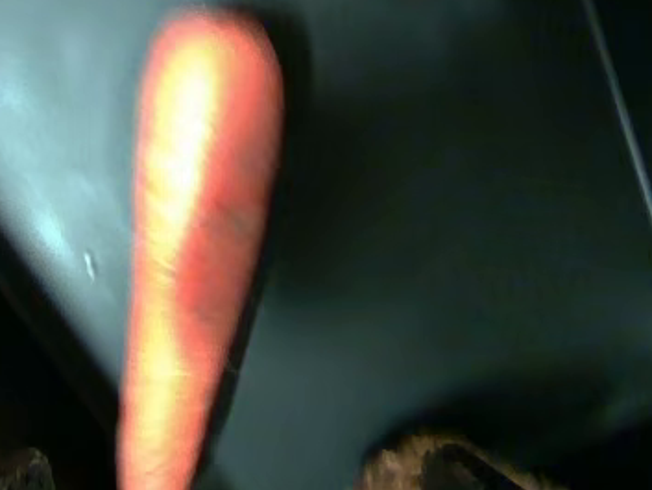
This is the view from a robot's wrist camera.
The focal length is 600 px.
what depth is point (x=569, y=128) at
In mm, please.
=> 165 mm
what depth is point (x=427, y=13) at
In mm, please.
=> 151 mm
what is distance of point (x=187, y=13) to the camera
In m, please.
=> 0.142 m
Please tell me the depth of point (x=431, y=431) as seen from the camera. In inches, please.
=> 7.4 in
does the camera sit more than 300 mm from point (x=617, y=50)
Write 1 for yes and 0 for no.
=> 0
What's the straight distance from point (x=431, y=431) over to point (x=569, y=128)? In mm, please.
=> 95 mm
